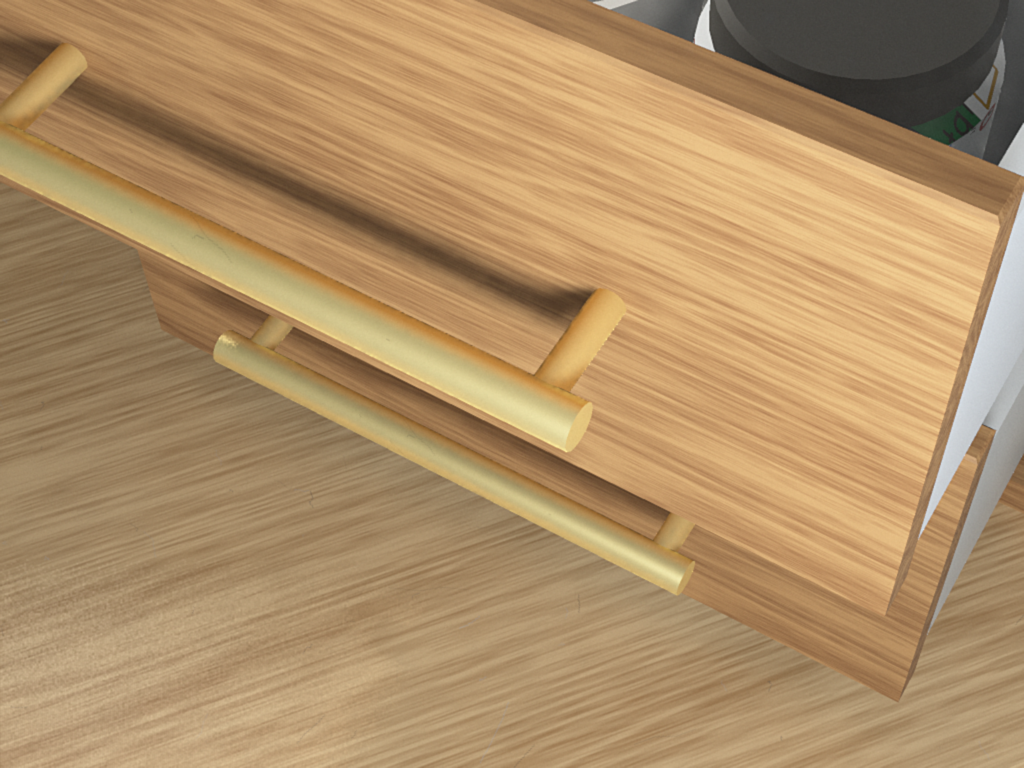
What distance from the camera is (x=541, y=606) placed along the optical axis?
63.0 cm

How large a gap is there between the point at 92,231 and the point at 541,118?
1.327 feet

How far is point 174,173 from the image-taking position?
45.1 cm

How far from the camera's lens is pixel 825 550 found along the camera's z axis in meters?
0.42

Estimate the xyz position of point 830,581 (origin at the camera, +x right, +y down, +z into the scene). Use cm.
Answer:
(7.2, 4.5, 42.8)

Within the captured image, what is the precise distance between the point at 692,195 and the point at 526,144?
1.43 inches

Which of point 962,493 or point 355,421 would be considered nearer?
point 962,493

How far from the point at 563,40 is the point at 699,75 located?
2.6 centimetres

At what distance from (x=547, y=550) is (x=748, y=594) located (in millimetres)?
82

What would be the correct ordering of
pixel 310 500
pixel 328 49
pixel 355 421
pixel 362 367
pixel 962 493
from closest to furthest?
1. pixel 328 49
2. pixel 962 493
3. pixel 355 421
4. pixel 362 367
5. pixel 310 500

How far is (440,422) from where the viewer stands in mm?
614

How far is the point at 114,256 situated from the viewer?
2.358 ft

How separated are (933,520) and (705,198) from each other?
18.5 cm

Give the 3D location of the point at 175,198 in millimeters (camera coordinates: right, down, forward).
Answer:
(-82, -45, 461)

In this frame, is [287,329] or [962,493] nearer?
[962,493]

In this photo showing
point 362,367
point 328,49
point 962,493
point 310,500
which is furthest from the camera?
point 310,500

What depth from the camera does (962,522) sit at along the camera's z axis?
20.03 inches

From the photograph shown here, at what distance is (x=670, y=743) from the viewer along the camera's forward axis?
1.972 feet

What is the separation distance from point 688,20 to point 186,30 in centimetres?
11.3

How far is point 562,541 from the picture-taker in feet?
2.11

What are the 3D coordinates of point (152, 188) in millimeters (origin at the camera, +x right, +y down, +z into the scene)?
(-88, -48, 463)

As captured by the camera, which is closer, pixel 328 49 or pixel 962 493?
pixel 328 49

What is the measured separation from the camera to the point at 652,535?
1.946 ft
